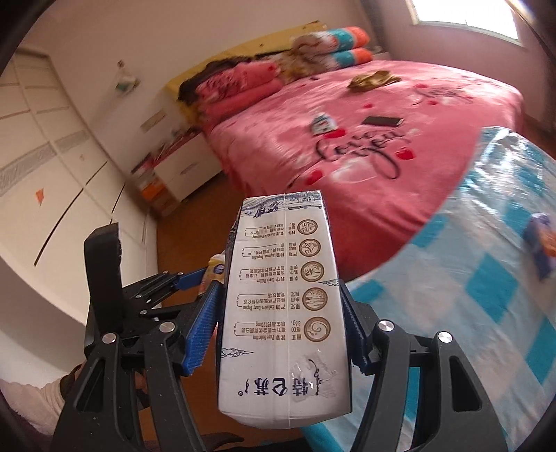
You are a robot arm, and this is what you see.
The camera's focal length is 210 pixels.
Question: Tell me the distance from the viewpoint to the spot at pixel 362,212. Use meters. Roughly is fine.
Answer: Looks like 0.36 meters.

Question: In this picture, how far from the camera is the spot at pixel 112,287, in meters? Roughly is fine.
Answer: Somewhere near 0.12 meters.

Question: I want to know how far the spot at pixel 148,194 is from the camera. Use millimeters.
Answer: About 1602 millimeters.

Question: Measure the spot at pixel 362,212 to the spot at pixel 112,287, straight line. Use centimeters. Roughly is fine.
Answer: Roughly 37 centimeters in a straight line.

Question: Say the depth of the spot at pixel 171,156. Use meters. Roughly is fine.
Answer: I'd estimate 1.48 meters.

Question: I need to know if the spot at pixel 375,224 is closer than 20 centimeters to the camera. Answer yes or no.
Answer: No.

